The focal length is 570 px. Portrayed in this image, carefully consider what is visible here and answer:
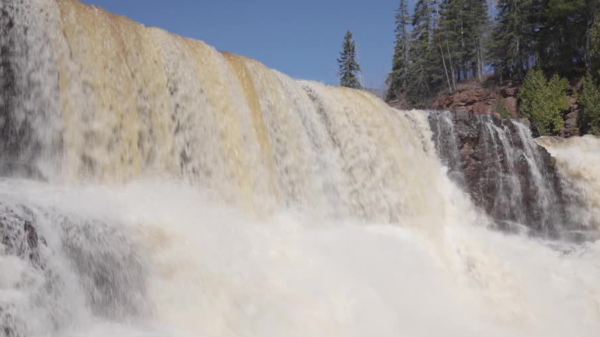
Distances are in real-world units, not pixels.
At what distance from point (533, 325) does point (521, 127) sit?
7.13 metres

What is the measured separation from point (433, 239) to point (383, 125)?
307 cm

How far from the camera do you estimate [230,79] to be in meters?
11.5

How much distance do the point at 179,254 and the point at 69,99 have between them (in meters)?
3.46

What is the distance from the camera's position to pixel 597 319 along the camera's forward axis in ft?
36.8

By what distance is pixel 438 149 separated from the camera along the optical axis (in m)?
15.4

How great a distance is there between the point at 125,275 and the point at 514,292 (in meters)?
8.11

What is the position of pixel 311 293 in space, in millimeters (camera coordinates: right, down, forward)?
(169, 1901, 8673)

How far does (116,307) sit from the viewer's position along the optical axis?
6.62 metres

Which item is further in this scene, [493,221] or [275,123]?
[493,221]

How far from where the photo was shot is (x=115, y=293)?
6.71 m

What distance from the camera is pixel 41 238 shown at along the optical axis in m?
6.24

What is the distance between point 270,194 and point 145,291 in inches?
166

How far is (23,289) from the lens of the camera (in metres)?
5.57

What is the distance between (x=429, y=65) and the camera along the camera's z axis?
4654cm

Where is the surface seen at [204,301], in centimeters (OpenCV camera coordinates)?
(-123, 172, 739)

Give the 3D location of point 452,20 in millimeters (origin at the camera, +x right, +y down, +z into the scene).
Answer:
(11803, -11439, 44414)

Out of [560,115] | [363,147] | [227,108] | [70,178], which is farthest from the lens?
[560,115]

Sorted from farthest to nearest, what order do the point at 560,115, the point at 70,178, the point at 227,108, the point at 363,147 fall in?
1. the point at 560,115
2. the point at 363,147
3. the point at 227,108
4. the point at 70,178

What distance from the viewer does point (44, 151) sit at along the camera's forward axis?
901 cm

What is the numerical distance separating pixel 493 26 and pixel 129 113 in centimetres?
3758

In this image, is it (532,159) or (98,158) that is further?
(532,159)

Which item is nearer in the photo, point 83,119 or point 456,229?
point 83,119
